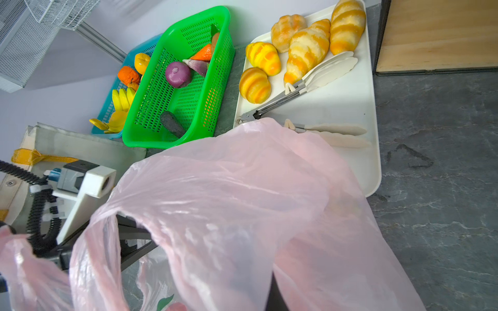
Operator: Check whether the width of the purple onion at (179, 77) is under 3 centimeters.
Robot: no
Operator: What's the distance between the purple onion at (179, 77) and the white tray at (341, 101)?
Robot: I get 44.6 centimeters.
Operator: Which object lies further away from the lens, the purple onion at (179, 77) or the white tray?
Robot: My answer is the purple onion.
